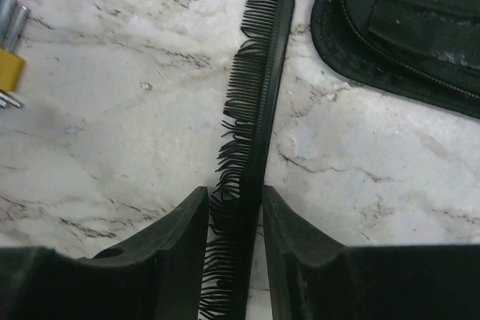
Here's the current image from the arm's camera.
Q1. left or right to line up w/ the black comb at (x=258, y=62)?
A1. Easy: right.

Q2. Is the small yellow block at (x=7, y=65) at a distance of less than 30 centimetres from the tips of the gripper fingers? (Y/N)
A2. Y

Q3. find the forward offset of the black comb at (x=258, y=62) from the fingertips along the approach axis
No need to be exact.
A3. Roughly 0.04 metres.

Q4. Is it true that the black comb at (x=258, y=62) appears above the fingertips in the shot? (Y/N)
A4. Y.

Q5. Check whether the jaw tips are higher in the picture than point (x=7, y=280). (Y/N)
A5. Y.

